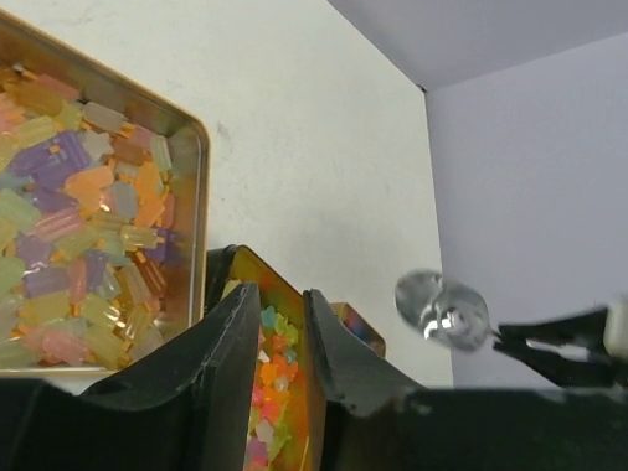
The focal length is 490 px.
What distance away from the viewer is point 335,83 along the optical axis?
679mm

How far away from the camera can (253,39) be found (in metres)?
0.526

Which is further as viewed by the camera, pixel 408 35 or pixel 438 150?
pixel 438 150

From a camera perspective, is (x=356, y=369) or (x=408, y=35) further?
(x=408, y=35)

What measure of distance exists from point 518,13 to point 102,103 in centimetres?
69.8

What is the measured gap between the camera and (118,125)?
340mm

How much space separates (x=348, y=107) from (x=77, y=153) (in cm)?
45.3

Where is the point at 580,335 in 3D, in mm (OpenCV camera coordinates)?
(213, 80, 395)

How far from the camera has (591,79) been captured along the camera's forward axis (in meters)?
0.905

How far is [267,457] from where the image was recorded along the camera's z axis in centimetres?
42.5

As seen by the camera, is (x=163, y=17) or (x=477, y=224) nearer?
(x=163, y=17)

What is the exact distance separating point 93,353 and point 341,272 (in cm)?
36.5

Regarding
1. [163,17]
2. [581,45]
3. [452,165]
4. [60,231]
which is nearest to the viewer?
[60,231]

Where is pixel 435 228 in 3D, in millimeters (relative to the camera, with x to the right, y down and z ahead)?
(233, -13, 951)

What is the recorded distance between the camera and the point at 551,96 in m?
0.940

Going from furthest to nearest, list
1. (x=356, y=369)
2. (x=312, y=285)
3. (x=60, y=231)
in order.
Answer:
(x=312, y=285)
(x=60, y=231)
(x=356, y=369)

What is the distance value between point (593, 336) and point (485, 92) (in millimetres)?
741

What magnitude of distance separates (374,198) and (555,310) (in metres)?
0.436

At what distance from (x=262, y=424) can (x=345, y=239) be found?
27.9cm

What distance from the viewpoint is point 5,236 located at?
26.9 cm

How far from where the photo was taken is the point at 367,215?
708 millimetres

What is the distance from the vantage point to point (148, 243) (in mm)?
348

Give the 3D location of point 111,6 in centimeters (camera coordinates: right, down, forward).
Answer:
(-15.6, -17.6, 37.0)
